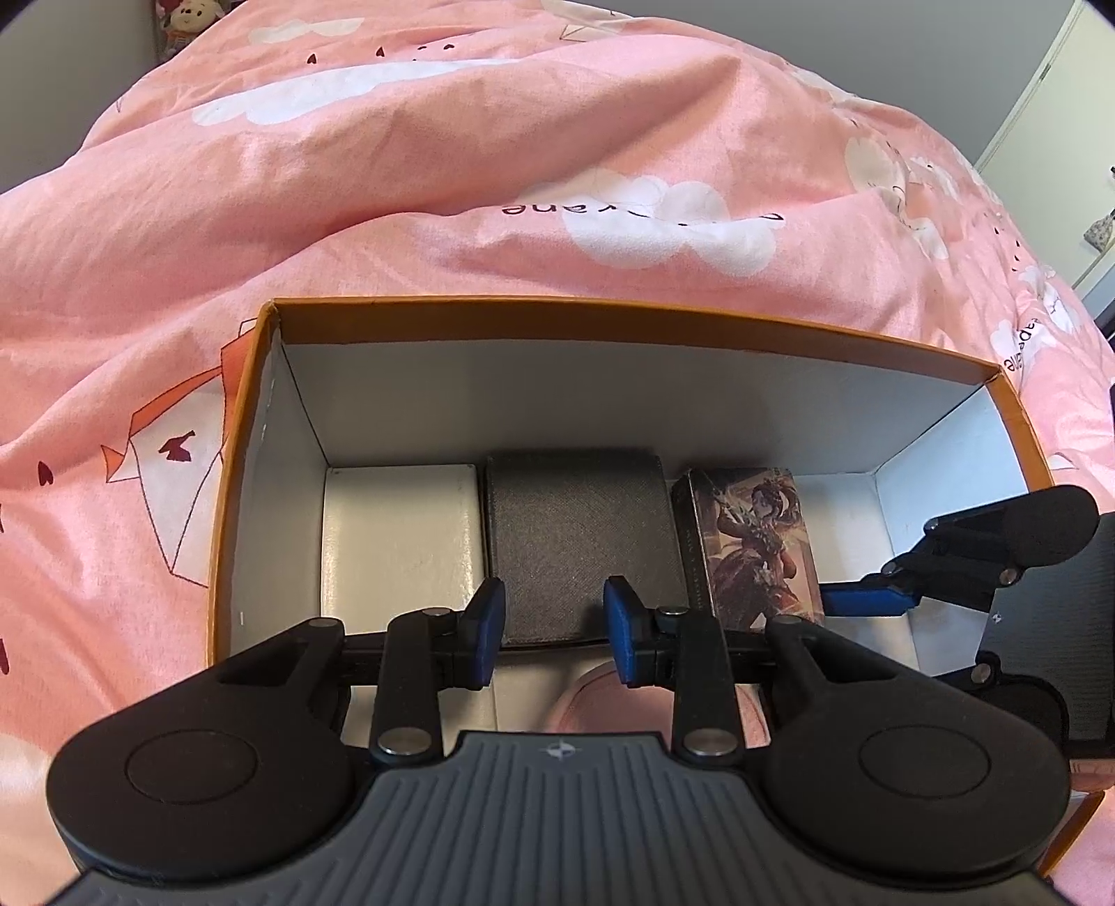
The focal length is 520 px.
Q1. In the camera image, which one lacks the other on its left side: the dark wallet or the card pack?
A1. The dark wallet

Q2. Suppose a bug flipped the camera feed horizontally. Would the card pack then show up to the right or left of the dark wallet?
A2. Left

